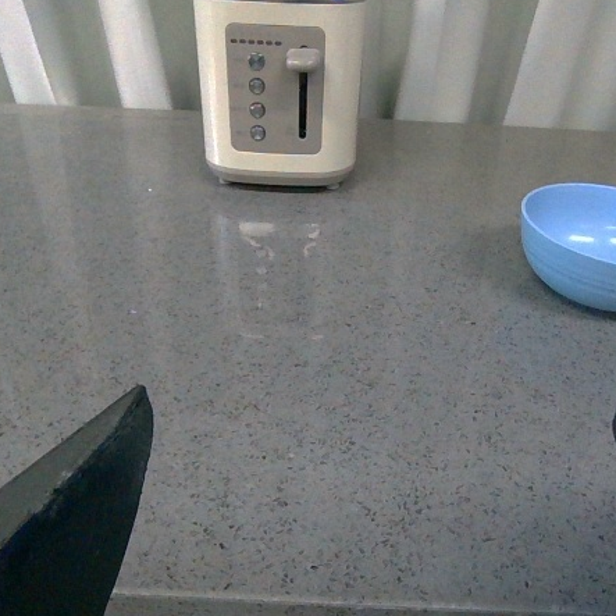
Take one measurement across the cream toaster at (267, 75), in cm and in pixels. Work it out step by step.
Real size ≈ 14.2 cm
Edge pixels: (199, 73), (359, 79)
Size in pixels = √((359 − 199)² + (79 − 73)²) = 160 px
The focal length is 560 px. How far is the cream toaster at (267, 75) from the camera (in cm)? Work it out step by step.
Distance = focal length × real size / size in pixels = 560 × 14.2 / 160 = 49.7 cm
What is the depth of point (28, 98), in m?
0.792
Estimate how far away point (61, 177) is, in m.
0.576
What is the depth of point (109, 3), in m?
0.707
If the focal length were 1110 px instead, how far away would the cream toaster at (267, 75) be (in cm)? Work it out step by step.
Distance = focal length × real size / size in pixels = 1110 × 14.2 / 160 = 98.5 cm
